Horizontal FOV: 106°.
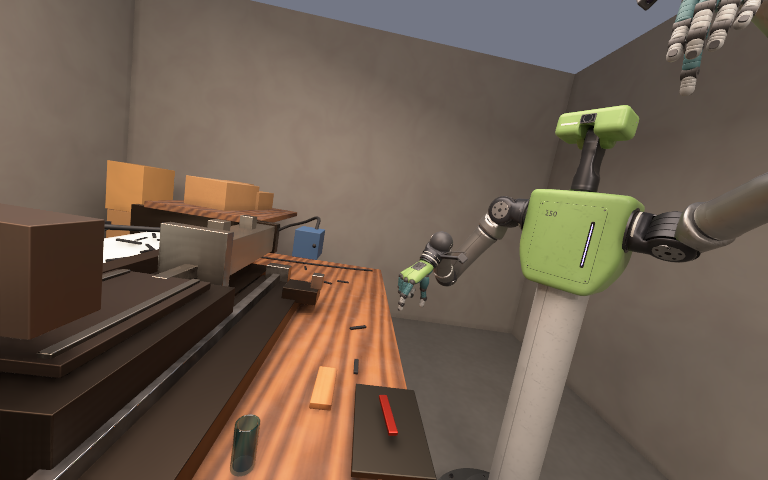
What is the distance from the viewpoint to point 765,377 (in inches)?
49.79

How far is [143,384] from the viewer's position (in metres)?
0.464

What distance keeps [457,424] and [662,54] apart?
9.161ft

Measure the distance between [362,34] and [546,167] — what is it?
2224 millimetres

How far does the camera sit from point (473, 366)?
2.375 metres

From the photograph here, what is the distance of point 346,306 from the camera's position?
1171 mm

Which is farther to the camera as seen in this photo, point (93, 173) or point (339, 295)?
point (93, 173)

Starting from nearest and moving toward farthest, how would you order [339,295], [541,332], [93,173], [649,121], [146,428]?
[146,428], [541,332], [339,295], [649,121], [93,173]

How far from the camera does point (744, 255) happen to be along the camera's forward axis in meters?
1.398

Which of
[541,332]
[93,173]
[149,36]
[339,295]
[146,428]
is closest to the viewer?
[146,428]

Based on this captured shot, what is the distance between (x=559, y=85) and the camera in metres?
2.868

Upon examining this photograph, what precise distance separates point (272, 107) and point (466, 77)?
1880mm

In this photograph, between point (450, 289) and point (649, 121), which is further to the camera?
point (450, 289)

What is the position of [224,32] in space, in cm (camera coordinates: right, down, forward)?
(-143.9, -187.2, 260.9)

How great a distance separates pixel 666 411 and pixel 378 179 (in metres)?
2.594

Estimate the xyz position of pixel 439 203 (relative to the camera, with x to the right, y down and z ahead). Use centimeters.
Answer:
(56.8, -37.4, 296.2)

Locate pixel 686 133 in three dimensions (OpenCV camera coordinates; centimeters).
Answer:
(182.8, -64.4, 174.7)

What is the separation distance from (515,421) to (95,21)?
12.242 ft

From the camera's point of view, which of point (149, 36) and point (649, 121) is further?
point (149, 36)

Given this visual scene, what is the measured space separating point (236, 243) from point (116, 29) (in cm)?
286.5

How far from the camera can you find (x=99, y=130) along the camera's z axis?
239.6 cm

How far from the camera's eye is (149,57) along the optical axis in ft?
8.527

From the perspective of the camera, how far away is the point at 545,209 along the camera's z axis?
35.77 inches
